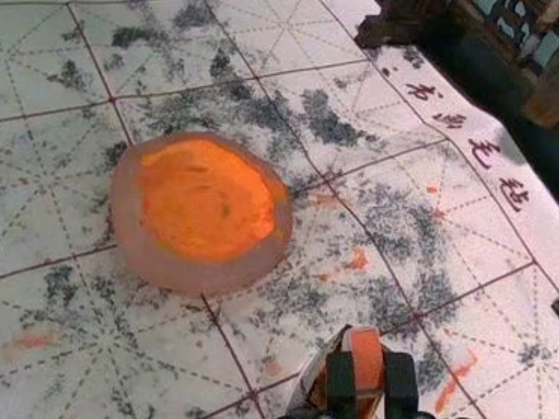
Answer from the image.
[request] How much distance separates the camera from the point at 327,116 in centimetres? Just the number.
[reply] 40.1
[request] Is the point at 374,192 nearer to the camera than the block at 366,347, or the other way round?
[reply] block at 366,347
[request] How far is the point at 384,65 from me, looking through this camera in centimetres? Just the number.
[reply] 45.0
